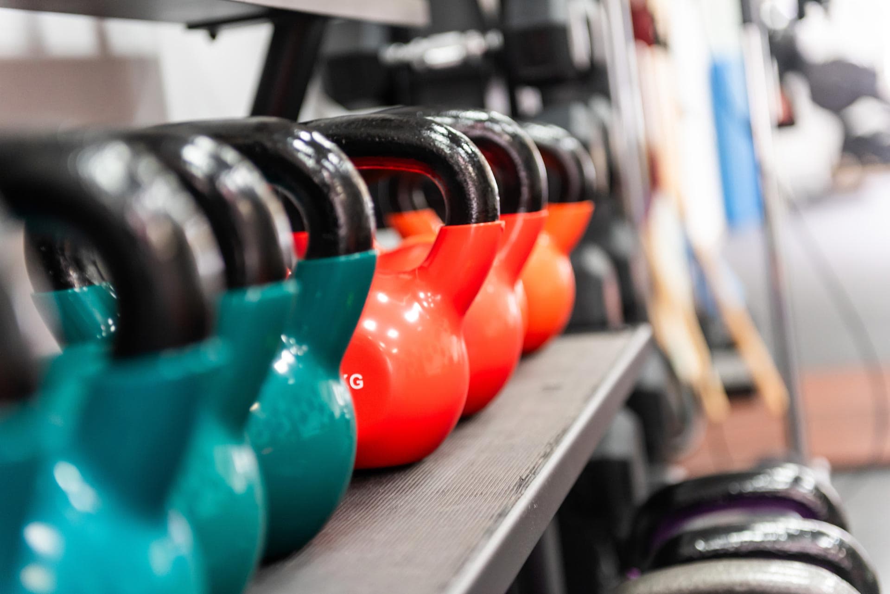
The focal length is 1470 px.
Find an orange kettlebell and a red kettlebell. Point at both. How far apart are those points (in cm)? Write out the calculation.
Orange kettlebell: at (557, 235), depth: about 150.6 cm
Red kettlebell: at (421, 295), depth: about 106.3 cm
Gap across the image: about 14.7 cm
Depth gap = 150.6 - 106.3 = 44.3 cm
Total distance = sqrt(gap across the image^2 + depth gap^2) = sqrt(14.7^2 + 44.3^2) = 46.7 cm
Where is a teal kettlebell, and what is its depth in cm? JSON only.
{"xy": [314, 325], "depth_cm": 91.7}
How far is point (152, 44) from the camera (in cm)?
151.8
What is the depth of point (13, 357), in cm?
72.2
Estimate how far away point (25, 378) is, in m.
0.726
